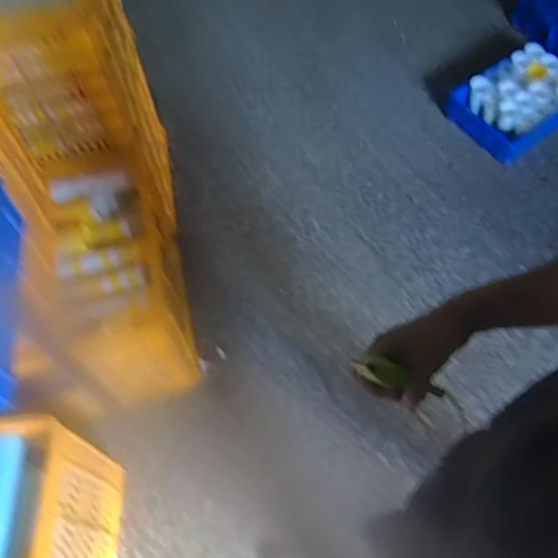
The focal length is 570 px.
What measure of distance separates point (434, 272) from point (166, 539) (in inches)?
36.40

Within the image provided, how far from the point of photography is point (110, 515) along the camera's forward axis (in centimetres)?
127.7

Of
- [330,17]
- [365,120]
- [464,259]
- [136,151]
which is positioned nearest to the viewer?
[136,151]

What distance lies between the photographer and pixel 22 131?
121.6cm

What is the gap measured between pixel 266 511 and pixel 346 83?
127.1 centimetres

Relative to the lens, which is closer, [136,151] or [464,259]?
[136,151]

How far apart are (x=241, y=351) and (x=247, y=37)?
41.84 inches

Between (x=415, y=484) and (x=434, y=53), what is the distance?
1.439 meters

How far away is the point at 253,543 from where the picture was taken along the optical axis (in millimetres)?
1285

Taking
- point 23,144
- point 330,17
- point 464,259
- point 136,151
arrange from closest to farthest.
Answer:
1. point 23,144
2. point 136,151
3. point 464,259
4. point 330,17

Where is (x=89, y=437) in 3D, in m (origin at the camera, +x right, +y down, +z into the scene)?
(-0.420, 0.352, 1.318)

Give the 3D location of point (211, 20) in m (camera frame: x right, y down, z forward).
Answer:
(-0.223, -0.849, 1.855)

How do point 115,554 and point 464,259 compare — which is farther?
point 464,259

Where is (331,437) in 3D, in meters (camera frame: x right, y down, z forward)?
(0.124, 0.368, 1.358)

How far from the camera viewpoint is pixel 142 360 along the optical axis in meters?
1.258

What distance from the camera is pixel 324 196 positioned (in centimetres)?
166.4

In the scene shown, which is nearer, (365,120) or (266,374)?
(266,374)

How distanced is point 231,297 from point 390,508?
0.643 metres

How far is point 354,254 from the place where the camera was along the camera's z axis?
1576mm

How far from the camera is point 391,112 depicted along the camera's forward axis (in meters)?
1.758

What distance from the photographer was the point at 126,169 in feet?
4.559

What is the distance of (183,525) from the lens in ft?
4.297

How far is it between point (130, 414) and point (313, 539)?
1.605 feet
